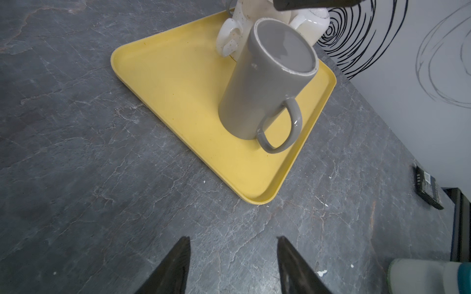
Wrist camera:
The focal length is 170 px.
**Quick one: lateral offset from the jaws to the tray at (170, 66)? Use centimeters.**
9.0 centimeters left

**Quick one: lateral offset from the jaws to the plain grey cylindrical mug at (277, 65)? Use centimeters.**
4.1 centimeters right

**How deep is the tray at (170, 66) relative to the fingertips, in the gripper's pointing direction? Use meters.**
0.209 meters

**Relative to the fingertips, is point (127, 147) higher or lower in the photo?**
higher

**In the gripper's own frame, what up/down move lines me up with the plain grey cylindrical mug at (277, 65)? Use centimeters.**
8.4 centimeters up

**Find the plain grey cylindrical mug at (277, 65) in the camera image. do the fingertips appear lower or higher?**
lower

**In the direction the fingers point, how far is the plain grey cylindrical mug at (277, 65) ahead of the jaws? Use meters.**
0.101 meters

